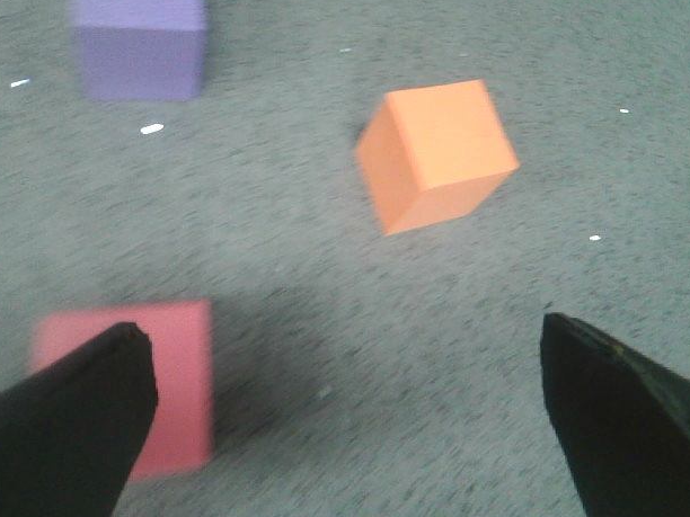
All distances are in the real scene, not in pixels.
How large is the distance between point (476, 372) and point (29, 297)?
0.234m

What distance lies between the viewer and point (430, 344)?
1.034ft

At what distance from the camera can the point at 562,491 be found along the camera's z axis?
305 mm

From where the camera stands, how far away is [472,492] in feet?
0.961

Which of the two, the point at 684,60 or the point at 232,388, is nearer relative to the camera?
the point at 232,388

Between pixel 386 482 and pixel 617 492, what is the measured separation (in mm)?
218

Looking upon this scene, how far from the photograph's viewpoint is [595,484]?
8.7 centimetres

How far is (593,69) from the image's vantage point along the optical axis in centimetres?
43.5

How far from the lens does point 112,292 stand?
278 millimetres

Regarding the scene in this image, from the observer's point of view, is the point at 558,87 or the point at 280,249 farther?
the point at 558,87

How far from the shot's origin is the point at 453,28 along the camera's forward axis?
1.344 ft

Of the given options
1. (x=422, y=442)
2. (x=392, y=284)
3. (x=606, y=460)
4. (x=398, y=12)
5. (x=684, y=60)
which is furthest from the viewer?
(x=684, y=60)

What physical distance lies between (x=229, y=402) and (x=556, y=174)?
266 millimetres

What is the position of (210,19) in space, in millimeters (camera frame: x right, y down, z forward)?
(-87, -155, 353)

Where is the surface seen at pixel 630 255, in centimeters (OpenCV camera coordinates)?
(19.4, -0.3, 37.8)

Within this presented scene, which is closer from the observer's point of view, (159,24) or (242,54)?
(159,24)

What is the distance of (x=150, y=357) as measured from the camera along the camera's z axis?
100 millimetres

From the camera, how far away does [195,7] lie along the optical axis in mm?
279

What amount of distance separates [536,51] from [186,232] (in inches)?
11.96

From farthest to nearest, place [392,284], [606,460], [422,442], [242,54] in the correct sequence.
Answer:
[242,54]
[392,284]
[422,442]
[606,460]

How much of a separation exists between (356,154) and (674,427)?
0.956ft

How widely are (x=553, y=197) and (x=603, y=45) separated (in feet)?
0.546

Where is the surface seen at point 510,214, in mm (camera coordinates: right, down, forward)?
(109, -29, 363)
